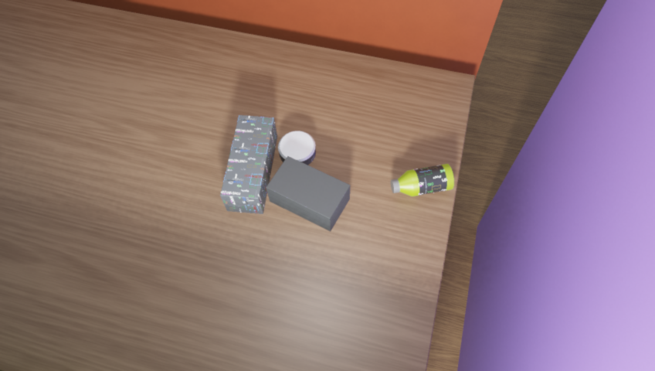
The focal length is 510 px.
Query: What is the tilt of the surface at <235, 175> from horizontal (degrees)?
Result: 0
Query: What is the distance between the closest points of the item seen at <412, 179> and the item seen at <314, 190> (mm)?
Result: 93
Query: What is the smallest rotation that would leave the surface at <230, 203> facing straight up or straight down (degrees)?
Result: 90
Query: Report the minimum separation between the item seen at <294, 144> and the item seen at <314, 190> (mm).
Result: 7
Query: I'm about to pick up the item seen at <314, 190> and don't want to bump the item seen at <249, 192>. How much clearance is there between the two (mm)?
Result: 9
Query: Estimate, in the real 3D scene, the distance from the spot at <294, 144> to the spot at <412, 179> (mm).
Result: 278
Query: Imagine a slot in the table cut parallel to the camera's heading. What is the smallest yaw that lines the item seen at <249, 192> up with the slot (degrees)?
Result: 8
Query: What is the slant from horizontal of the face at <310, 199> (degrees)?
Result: 0
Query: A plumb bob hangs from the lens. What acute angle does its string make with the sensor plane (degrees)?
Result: 61
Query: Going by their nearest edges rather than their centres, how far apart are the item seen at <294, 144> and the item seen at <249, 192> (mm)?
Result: 12
